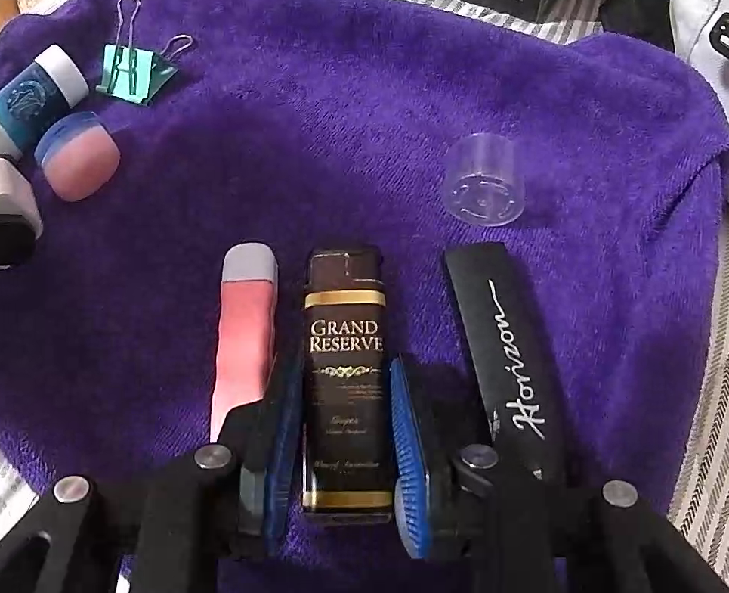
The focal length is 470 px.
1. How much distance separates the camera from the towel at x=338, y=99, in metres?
It's 0.180 metres away.
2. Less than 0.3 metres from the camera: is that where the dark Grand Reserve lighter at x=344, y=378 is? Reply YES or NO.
YES
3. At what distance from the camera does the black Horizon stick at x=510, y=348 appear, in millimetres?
121 millimetres.
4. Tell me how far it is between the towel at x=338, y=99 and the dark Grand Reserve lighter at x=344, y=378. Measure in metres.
About 0.119 metres, straight-line.
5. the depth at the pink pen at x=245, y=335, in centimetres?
Approximately 12.6 centimetres.
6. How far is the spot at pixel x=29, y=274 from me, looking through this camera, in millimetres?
Close to 153 millimetres.
